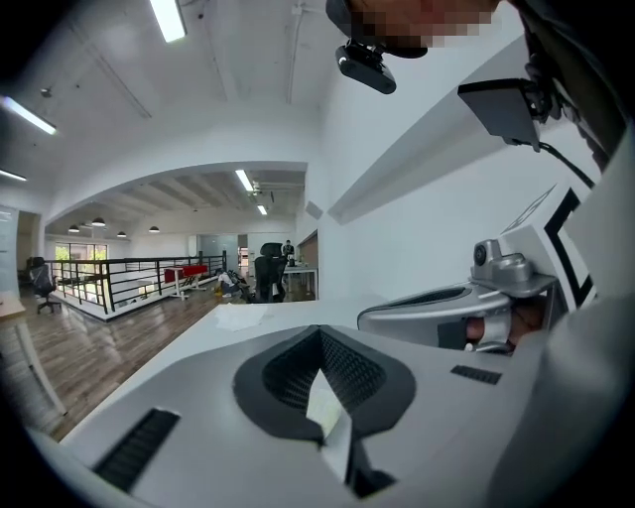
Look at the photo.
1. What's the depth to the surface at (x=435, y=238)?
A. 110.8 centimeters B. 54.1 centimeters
B
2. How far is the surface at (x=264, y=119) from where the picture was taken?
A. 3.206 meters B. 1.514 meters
B
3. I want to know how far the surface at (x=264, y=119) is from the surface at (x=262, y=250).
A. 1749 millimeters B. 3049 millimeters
A
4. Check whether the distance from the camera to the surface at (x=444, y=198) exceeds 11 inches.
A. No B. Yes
B
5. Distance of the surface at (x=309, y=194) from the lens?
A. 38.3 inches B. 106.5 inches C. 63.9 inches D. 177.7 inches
C
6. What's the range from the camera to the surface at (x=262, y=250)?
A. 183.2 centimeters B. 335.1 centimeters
A
